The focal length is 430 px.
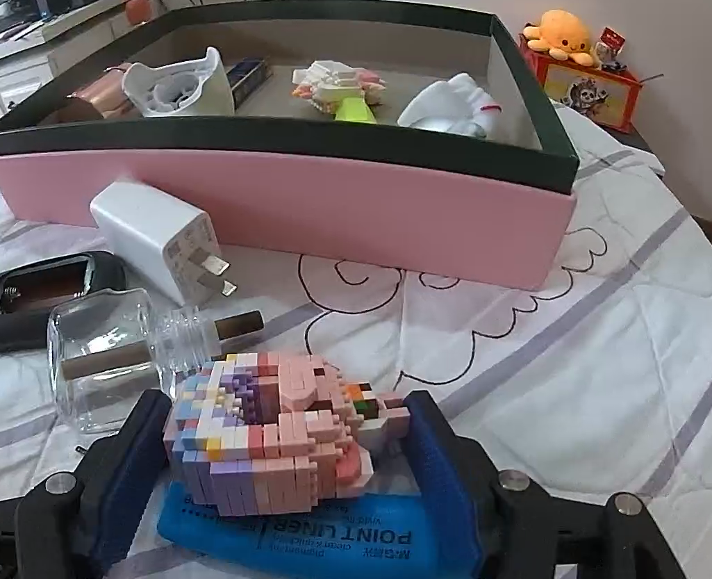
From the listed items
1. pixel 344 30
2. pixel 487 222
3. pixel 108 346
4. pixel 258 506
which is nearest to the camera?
pixel 258 506

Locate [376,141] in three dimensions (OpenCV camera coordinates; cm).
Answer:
(0.7, -4.7, 13.1)

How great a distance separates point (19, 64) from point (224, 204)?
1011mm

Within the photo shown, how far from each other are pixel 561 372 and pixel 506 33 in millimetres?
220

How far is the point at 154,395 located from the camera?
10.1cm

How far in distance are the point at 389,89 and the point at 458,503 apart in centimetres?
27.3

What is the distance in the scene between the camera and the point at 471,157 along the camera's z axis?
12.9 cm

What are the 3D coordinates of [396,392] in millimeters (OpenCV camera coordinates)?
(12, 29, 120)

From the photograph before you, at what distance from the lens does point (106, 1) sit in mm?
791

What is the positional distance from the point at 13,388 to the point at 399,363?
143mm

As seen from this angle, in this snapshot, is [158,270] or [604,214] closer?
[158,270]

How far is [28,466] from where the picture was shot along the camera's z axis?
0.10 meters

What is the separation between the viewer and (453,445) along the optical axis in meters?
0.09

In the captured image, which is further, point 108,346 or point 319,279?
point 319,279

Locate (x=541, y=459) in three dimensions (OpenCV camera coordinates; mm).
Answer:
(58, 51, 115)

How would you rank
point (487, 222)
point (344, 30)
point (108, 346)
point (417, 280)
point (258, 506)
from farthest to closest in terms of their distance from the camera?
1. point (344, 30)
2. point (417, 280)
3. point (487, 222)
4. point (108, 346)
5. point (258, 506)

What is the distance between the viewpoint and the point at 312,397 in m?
0.10

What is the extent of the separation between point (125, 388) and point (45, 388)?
0.04m

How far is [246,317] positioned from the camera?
0.14 m

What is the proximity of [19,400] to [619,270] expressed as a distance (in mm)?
253

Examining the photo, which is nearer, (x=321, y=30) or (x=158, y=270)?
(x=158, y=270)

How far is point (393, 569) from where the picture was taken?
0.281 feet

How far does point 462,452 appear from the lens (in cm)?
8.9
